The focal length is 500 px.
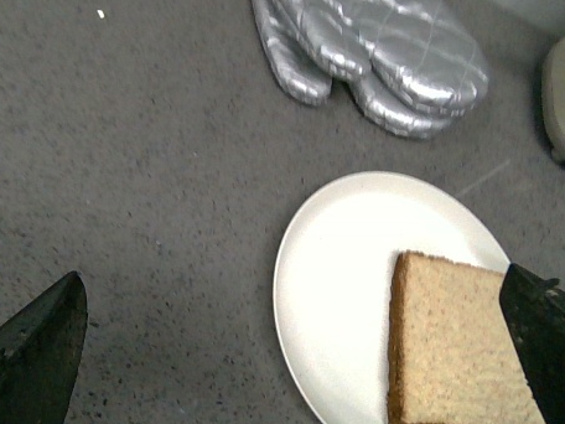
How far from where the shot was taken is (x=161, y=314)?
26.9 centimetres

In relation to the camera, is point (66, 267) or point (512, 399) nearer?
point (66, 267)

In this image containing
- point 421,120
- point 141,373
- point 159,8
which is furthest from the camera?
point 421,120

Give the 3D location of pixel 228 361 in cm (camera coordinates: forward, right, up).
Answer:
(27.3, -3.0, -8.2)

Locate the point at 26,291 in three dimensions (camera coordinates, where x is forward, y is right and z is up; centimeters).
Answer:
(24.5, -13.2, -4.1)

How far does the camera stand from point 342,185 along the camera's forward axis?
1.099 ft

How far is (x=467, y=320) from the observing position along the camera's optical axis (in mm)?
325

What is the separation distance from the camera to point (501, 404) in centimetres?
30.3

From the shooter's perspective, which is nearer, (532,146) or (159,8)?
(159,8)

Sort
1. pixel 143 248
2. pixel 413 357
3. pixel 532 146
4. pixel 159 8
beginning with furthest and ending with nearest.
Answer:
pixel 532 146 > pixel 159 8 > pixel 413 357 > pixel 143 248

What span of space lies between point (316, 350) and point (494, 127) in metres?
0.277

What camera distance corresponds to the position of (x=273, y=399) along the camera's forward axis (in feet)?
0.900

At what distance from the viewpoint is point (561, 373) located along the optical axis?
0.087 metres

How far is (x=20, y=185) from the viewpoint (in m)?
0.265

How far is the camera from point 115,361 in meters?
0.249

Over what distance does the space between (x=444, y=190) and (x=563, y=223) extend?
4.57 inches

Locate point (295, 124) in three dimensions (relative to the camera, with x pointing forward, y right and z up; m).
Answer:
(0.363, 0.009, 0.064)

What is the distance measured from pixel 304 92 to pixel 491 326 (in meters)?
0.200

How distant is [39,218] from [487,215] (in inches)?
12.84

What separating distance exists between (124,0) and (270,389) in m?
0.285

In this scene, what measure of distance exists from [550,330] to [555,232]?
1.239 feet

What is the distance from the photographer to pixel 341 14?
14.99 inches

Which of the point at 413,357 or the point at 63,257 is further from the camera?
the point at 413,357
